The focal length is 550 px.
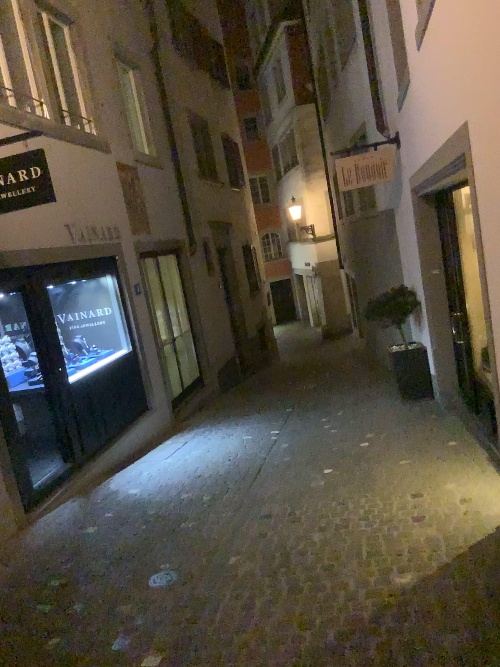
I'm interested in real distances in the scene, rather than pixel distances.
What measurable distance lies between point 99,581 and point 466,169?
320 centimetres

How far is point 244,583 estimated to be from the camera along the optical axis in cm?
311

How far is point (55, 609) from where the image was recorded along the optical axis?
3088 millimetres

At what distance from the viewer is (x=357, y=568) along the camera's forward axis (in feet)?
9.98

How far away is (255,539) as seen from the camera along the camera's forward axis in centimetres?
369

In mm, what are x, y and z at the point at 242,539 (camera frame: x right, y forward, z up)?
(-44, 3725, -1431)

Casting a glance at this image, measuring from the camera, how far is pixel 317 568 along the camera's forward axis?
3.13 m

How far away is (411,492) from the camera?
396cm

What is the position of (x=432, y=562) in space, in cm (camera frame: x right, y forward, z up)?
(97, 294, -125)

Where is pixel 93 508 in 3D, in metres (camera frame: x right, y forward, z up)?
(-1.31, 4.69, -1.54)

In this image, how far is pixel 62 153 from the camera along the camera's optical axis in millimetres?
4367

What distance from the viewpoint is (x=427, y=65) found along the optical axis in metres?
3.52

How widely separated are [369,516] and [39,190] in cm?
331

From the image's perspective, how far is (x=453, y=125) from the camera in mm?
2885

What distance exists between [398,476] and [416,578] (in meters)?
1.52
